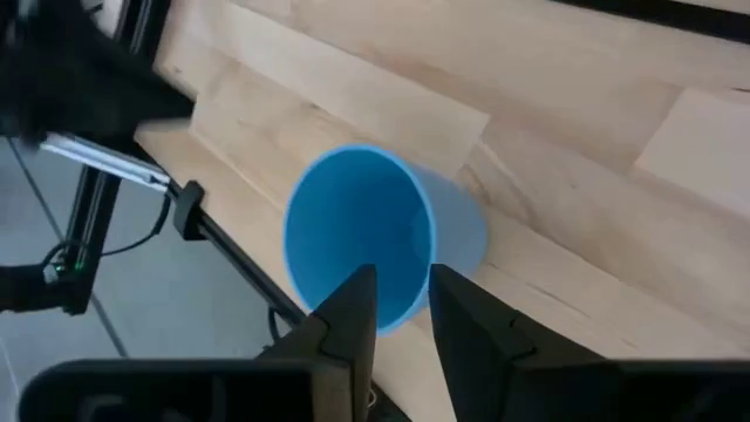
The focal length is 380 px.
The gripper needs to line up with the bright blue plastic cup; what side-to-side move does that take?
Left: 1.9 centimetres.
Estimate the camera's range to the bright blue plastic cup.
20.8 centimetres.
